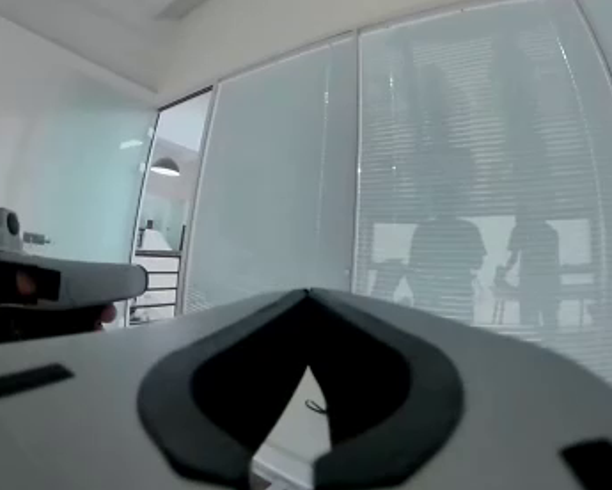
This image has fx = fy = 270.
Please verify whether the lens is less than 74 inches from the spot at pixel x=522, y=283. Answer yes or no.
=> yes
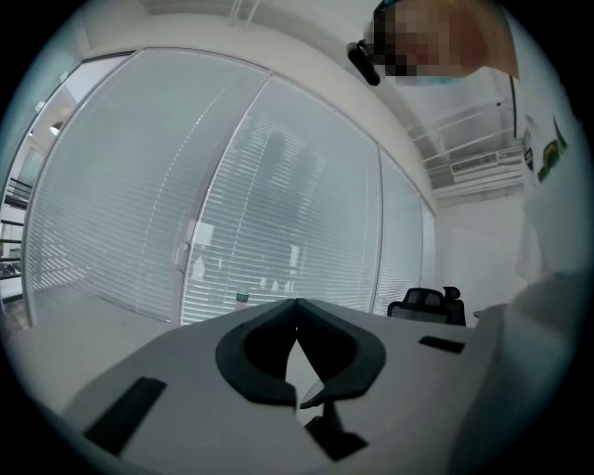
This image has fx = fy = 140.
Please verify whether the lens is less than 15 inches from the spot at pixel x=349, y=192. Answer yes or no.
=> no
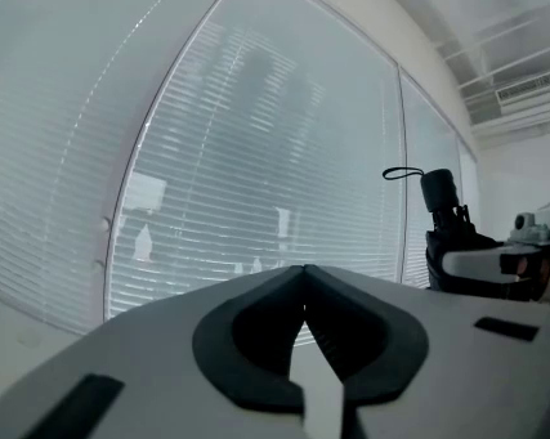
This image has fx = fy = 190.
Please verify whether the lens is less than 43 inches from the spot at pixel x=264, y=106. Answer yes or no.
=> yes
